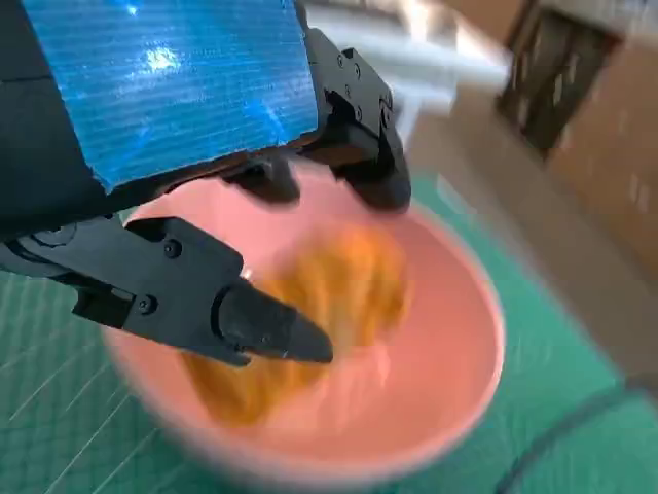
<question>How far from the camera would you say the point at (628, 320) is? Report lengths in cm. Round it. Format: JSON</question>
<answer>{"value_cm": 174}</answer>
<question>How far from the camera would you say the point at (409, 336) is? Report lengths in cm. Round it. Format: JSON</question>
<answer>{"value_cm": 26}</answer>
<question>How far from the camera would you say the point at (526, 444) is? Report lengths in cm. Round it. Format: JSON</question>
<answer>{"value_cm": 27}</answer>
